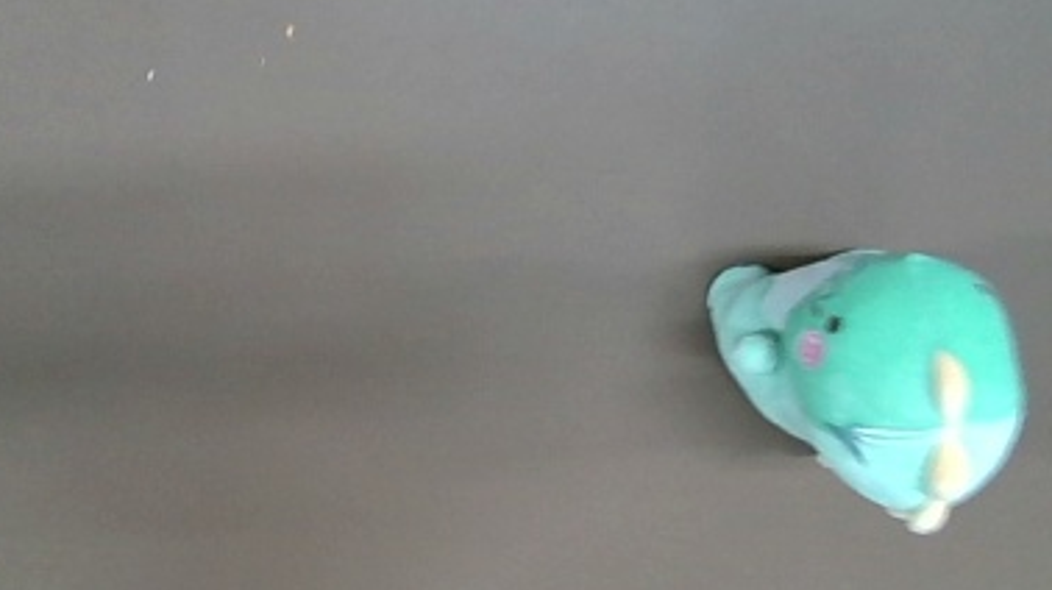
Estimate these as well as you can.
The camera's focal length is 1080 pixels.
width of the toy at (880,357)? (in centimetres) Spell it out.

Fourteen centimetres

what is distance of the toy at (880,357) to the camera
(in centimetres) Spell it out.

Forty-six centimetres

